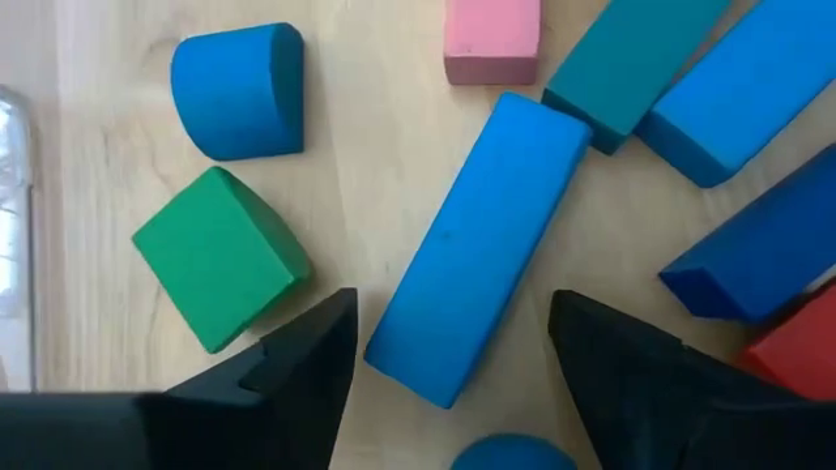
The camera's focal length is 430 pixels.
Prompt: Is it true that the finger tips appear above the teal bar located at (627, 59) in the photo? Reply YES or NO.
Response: NO

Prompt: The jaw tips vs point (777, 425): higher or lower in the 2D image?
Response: higher

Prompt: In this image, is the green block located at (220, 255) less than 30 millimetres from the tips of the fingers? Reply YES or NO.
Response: NO

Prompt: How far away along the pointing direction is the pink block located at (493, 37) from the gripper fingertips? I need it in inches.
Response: 0.8 inches

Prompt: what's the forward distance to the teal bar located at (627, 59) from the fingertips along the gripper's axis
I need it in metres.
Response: 0.012 metres

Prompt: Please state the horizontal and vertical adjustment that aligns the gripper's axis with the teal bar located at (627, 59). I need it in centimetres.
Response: right: 3.9 centimetres, up: 6.1 centimetres

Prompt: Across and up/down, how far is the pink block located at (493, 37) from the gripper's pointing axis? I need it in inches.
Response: right: 0.3 inches, up: 2.6 inches

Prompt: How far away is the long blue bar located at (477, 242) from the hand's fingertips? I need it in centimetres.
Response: 2.2 centimetres

